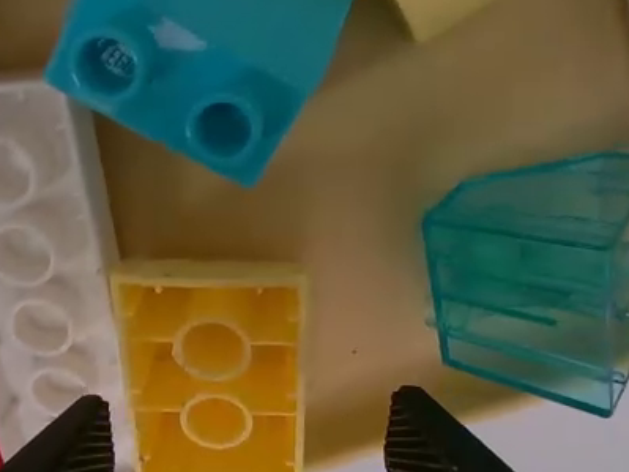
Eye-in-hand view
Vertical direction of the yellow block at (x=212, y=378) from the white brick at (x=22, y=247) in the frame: down
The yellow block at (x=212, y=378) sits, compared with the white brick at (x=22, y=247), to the right in the photo.
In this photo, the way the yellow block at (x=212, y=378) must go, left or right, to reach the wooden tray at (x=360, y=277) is right.
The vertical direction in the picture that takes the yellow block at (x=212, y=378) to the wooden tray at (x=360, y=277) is up.
